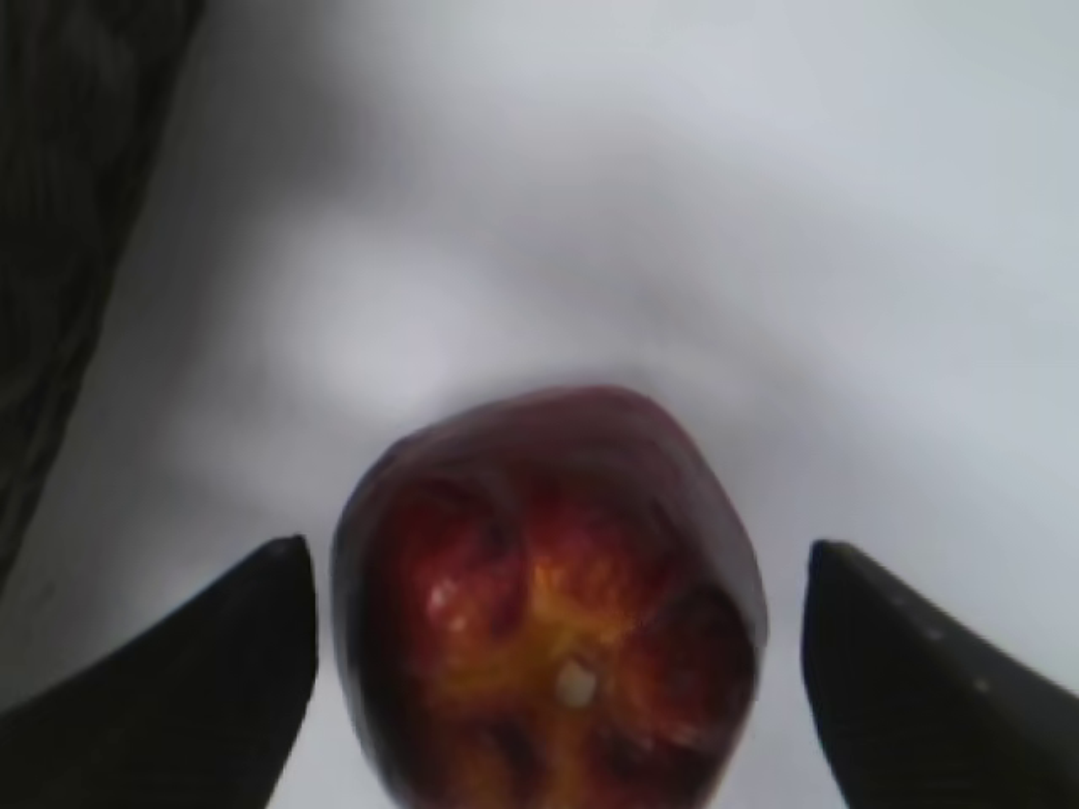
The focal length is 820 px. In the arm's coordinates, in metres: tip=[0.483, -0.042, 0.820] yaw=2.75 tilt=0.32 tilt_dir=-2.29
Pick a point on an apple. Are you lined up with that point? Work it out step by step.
Apple: at (547, 592)
Where the gripper would land: (560, 605)
Gap right in the image ≈ -0.005 m
Gap up in the image ≈ 0.009 m
Image right, in the arm's axes = (cos(yaw), sin(yaw)) = (cos(2.75), sin(2.75)) = (-0.924, 0.382)
Image up, in the arm's axes = (-sin(yaw), cos(yaw)) = (-0.382, -0.924)
Move = gap right × image right + gap up × image up = -0.005 × (-0.924, 0.382) + 0.009 × (-0.382, -0.924) = (0.001, -0.010) m
Target = tip + move = (0.483, -0.042) + (0.001, -0.010) = (0.484, -0.052) m
Distance to move = √(0.001² + (-0.010)²) = 0.010 m
Lined up (within 0.02 m)? 0.010 < 0.02, so yes
